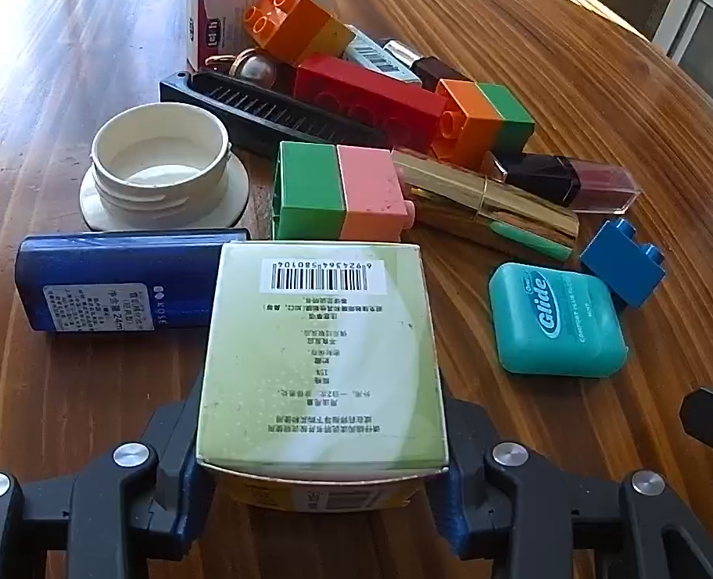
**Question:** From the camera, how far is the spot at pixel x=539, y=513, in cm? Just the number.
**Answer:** 6.8

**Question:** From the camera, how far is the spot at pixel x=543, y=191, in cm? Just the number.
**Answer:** 19.7

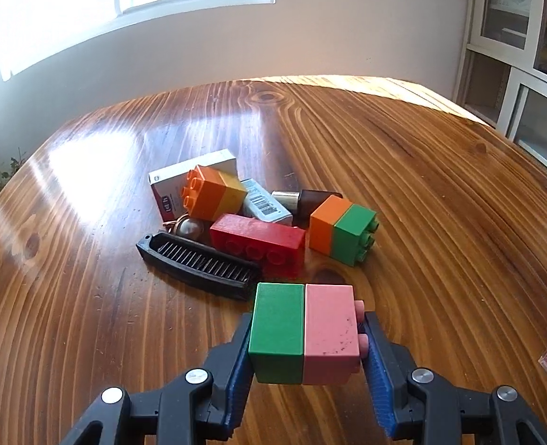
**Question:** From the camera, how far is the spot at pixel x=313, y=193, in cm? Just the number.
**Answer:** 24.4

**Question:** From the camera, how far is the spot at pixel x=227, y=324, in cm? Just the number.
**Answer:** 17.7

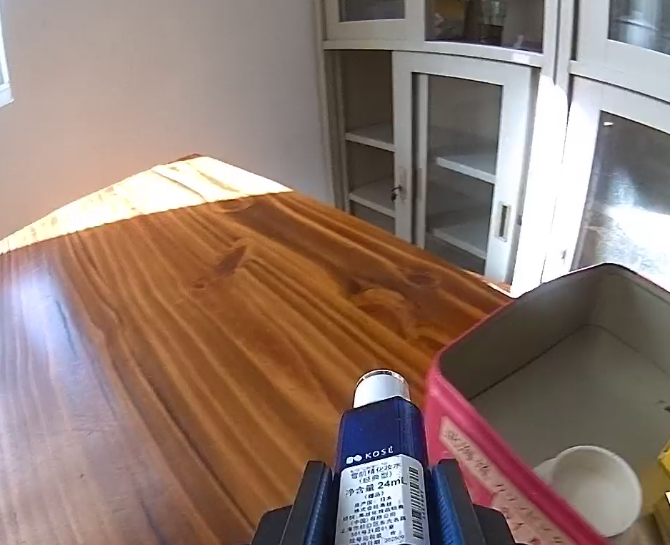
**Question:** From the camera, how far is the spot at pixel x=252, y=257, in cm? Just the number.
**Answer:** 40.2

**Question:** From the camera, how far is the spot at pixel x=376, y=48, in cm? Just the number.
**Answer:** 117.8

